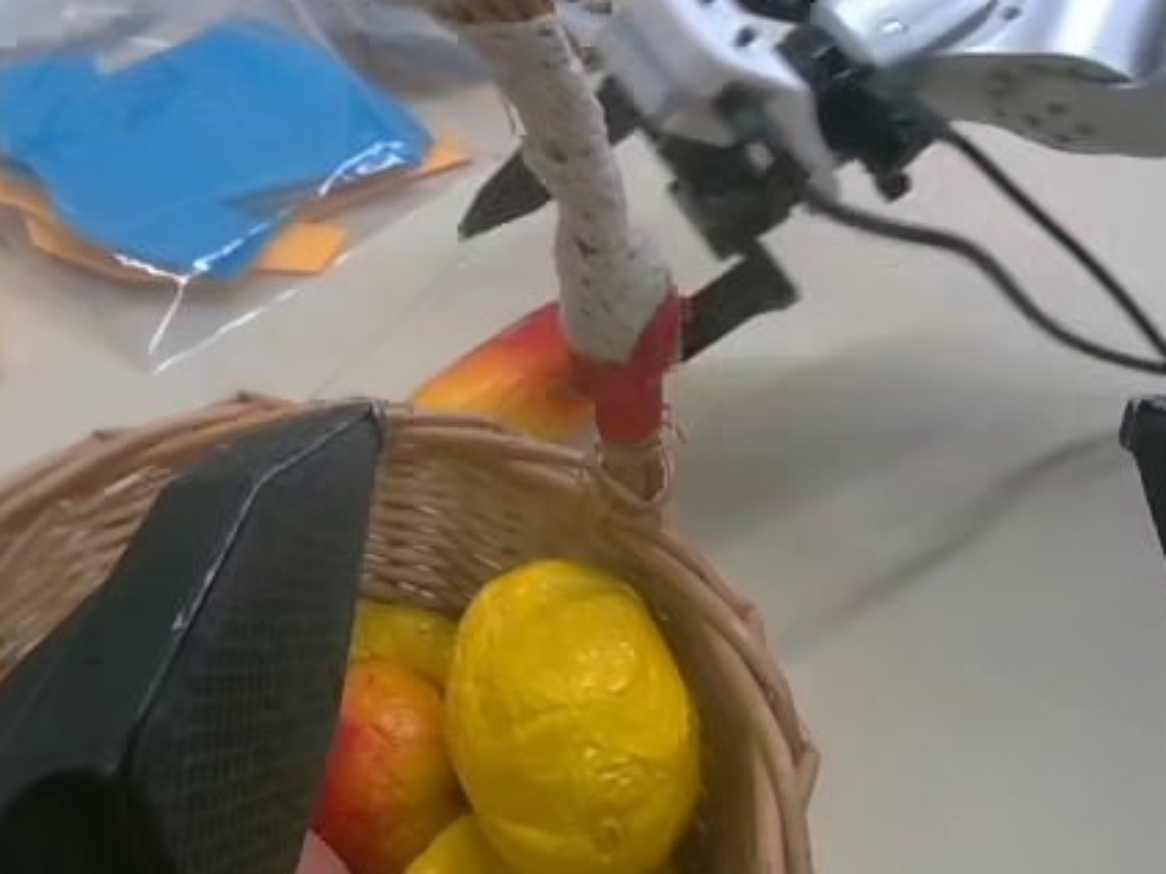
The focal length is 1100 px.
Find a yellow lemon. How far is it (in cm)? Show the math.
Pixel: (571, 726)
Endpoints: (461, 781), (678, 673)
Apparent size = √((678 - 461)² + (781 - 673)²) = 242 px
Actual size ≈ 4.6 cm
Distance = focal length × actual size / apparent size = 1100 × 4.6 / 242 = 20.9 cm
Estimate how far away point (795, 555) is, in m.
0.365
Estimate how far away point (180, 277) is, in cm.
46.5
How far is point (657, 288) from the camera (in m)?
0.194
